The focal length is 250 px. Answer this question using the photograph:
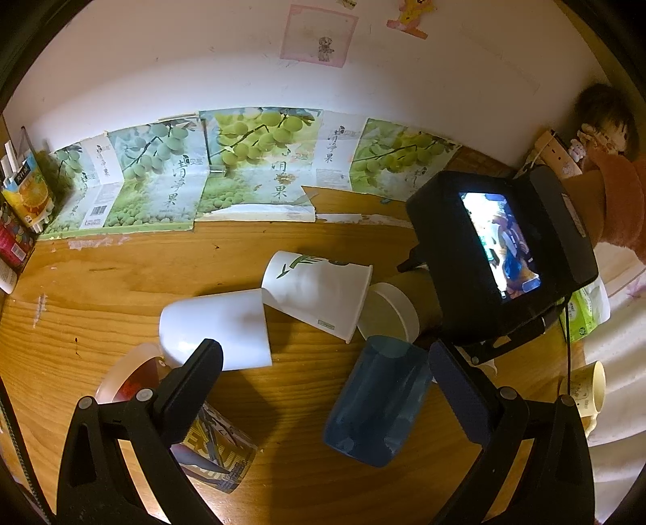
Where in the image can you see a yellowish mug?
[586, 388]

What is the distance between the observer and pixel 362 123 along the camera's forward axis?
0.283 m

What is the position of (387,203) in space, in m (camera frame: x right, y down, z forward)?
(0.093, -0.097, 0.347)

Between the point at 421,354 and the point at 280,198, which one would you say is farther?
the point at 280,198

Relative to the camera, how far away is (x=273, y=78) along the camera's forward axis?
0.710 feet

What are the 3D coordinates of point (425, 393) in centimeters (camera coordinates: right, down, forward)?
(8.5, 10.3, 17.6)

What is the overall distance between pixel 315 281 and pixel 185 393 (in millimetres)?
136

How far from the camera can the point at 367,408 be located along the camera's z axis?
16.0 centimetres

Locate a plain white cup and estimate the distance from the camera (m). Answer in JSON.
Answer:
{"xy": [218, 327], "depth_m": 0.169}

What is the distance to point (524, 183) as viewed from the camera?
4.46 inches

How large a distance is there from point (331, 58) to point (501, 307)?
11.14 inches

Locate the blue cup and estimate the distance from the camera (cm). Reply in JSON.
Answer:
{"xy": [376, 404], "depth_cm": 16.1}

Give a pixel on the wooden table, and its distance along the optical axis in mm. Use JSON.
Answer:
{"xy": [121, 283], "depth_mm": 215}

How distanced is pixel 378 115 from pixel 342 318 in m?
0.257

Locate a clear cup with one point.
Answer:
[125,376]

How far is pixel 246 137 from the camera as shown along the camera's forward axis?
28.3 cm

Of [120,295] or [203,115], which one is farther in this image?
[203,115]

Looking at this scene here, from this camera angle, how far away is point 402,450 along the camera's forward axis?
0.187 metres

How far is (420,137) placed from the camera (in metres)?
0.299

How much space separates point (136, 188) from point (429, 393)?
47.1cm

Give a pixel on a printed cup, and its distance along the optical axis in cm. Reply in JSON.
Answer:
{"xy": [218, 456], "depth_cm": 11.8}

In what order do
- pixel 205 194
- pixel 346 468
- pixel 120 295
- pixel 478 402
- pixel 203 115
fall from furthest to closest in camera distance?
pixel 205 194 → pixel 203 115 → pixel 120 295 → pixel 346 468 → pixel 478 402

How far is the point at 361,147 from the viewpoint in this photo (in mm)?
318
